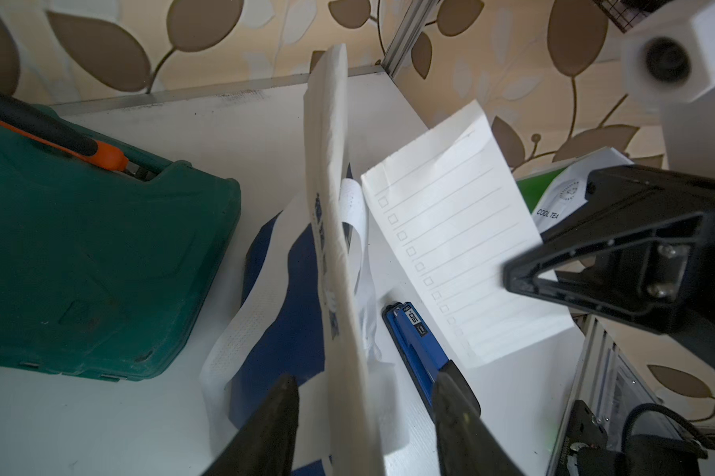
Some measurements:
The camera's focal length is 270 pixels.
- Is the blue stapler positioned to the left or right of the gripper in this frame?
a. right
b. left
- a
